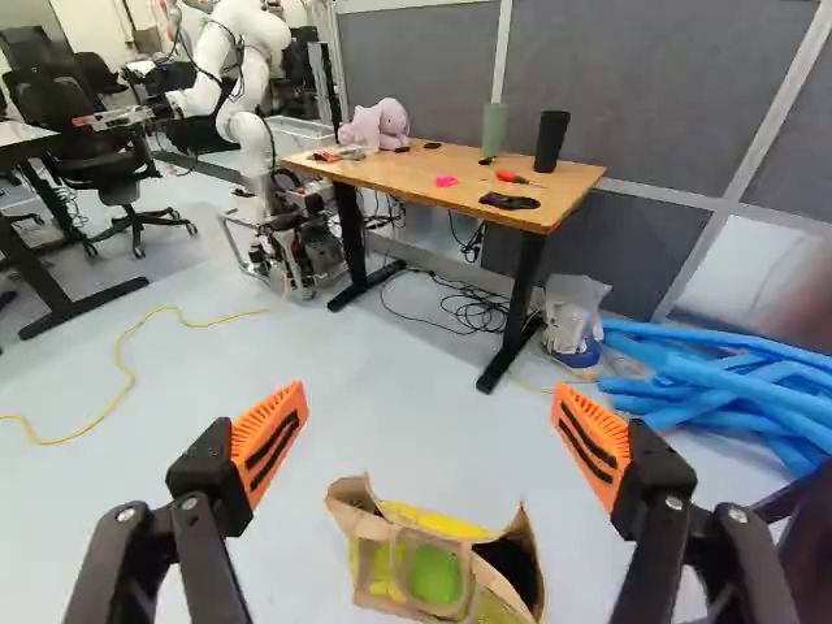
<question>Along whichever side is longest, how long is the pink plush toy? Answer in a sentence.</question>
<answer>The overall length of the pink plush toy works out to 26 centimetres.</answer>
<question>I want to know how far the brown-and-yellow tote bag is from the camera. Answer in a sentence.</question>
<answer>The z-distance from the camera to the brown-and-yellow tote bag is 67 centimetres.</answer>
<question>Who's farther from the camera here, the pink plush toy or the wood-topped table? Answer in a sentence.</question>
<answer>For the pink plush toy versus the wood-topped table, the deeper object is the pink plush toy.</answer>
